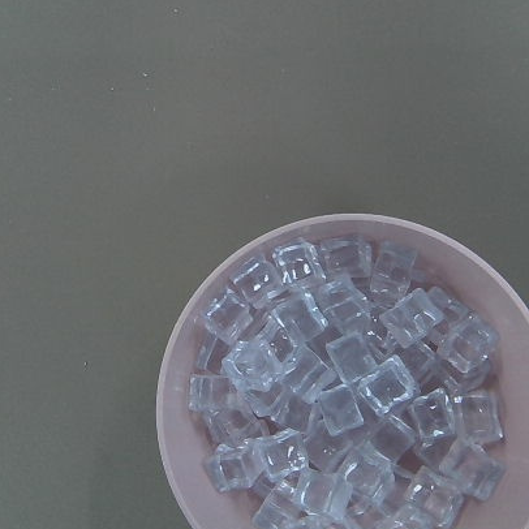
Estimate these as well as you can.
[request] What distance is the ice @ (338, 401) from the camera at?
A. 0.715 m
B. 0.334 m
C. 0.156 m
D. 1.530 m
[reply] B
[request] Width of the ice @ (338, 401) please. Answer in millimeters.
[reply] 19 mm
